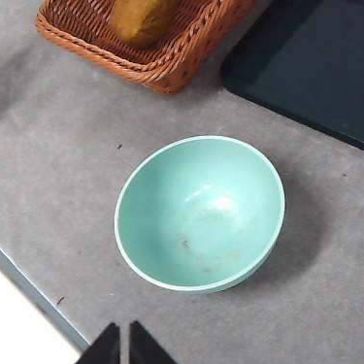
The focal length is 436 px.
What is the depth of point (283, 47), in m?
0.392
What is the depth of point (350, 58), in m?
0.363
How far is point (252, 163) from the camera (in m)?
0.321
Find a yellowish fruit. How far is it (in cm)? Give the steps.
Pixel: (144, 20)
Edge pixels: (109, 24), (171, 24)
Size in the image = 171 - 109 = 62 px
Actual size ≈ 6.1 cm
Distance from the camera = focal length · actual size / size in the image = 436 · 6.1 / 62 = 42.9 cm
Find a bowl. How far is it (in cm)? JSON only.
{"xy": [201, 214], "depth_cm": 36.4}
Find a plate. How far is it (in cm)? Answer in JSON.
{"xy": [347, 68], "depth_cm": 36.0}
